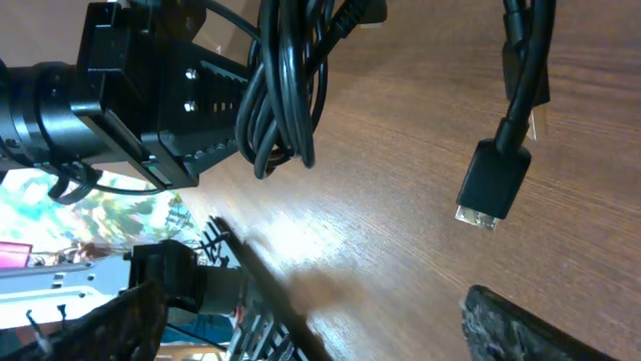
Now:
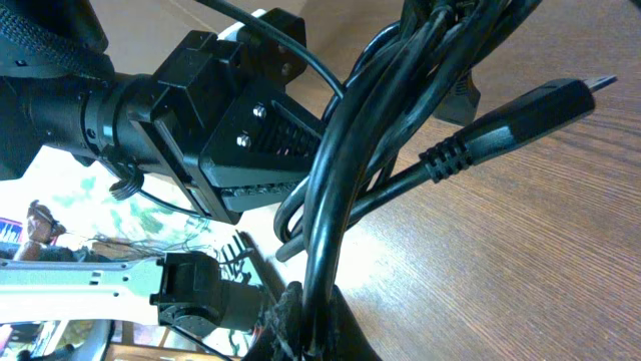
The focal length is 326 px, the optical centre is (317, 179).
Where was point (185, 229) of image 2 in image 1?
[166, 226]
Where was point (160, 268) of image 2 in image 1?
[128, 262]
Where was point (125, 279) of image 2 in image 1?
[90, 278]
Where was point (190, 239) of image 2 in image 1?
[172, 236]
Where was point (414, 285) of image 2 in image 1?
[386, 244]
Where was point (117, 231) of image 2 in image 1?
[95, 236]
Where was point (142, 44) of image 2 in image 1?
hidden
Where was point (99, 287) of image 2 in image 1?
[62, 289]
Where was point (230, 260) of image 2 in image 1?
[206, 244]
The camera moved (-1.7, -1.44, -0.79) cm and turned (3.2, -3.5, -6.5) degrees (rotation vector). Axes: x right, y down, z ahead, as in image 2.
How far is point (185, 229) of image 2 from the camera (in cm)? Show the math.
Match in image 1: (166, 226)
Lens distortion: small
Corrected for the turn = (166, 226) rotated by (-3.2, 3.5, 6.5) degrees = (183, 227)
Shift in x = 183 − 185 = -2 px, too small to triangulate
Estimated depth ≈ 263.5 cm
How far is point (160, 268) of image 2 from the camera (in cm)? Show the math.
Match in image 1: (128, 262)
Lens distortion: small
Corrected for the turn = (128, 262) rotated by (-3.2, 3.5, 6.5) degrees = (142, 258)
Shift in x = 142 − 160 = -18 px
Pixels from centre = 142 − 317 = -175 px
Depth = (focal length × move right − pixels from centre × move ahead) ÷ shift = (326 × (-1.7) − (-175) × (-0.79)) ÷ (-18) = (-554.2 − 138.25) ÷ (-18) = -692.45 ÷ (-18) = 38.5 cm
